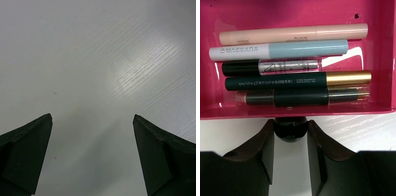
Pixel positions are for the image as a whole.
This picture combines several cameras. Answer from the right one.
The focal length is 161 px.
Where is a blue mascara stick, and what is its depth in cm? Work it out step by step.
Pixel: (279, 50)
Edges: (209, 54), (348, 46)
Size in the image = √((348 − 209)² + (54 − 46)²) = 139 px
True size ≈ 12.8 cm
Depth = focal length × true size / size in the image = 161 × 12.8 / 139 = 14.8 cm
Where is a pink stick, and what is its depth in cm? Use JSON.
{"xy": [292, 33], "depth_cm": 14.6}
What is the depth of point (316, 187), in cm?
10.0
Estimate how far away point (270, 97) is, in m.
0.144
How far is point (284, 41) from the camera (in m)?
0.150
